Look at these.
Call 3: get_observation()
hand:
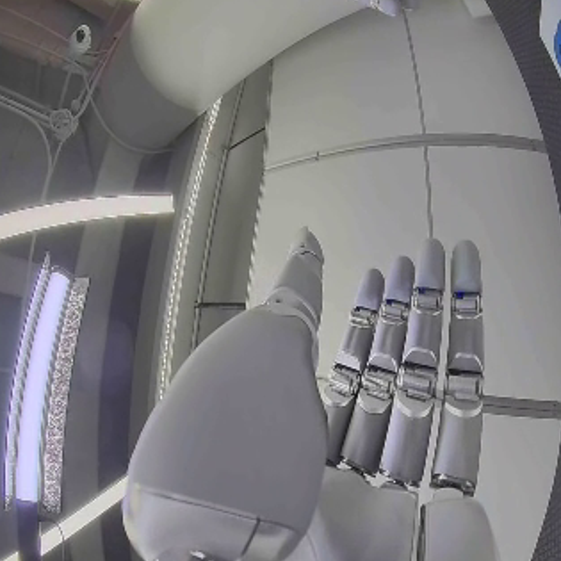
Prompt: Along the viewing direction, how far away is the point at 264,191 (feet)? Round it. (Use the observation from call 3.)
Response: 4 feet

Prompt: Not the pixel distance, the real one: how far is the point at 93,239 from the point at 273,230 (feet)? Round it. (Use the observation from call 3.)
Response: 3 feet

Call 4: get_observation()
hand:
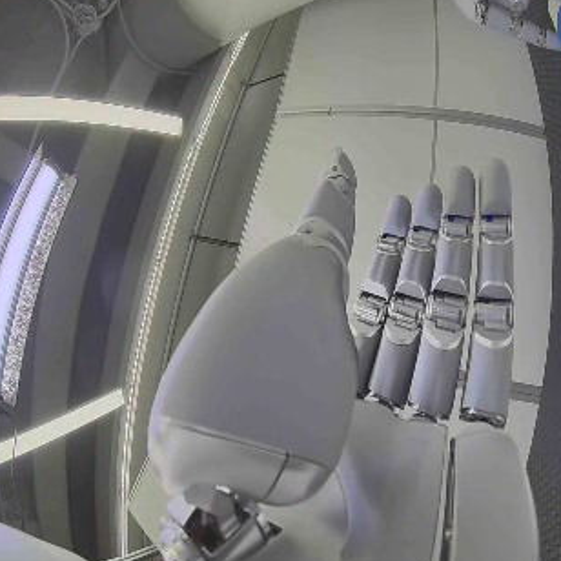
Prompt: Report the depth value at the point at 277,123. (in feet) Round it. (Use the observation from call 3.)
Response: 4 feet

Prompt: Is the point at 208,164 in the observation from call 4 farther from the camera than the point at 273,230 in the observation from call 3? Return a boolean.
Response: true

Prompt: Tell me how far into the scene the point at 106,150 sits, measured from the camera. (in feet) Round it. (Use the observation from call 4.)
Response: 4 feet

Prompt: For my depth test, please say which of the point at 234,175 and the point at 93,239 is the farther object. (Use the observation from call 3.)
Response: the point at 234,175

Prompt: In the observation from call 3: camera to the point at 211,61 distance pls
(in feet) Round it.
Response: 4 feet

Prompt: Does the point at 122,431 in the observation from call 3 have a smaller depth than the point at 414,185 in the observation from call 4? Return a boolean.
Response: false

